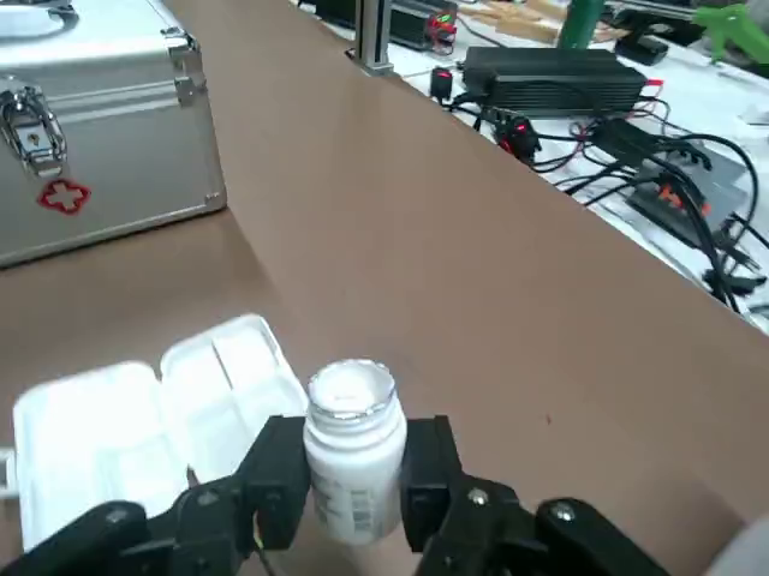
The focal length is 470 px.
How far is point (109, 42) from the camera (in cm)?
31.9
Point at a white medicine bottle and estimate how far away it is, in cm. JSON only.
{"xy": [353, 462], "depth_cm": 11.6}
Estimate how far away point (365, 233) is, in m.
0.445
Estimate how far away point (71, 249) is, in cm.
39.3
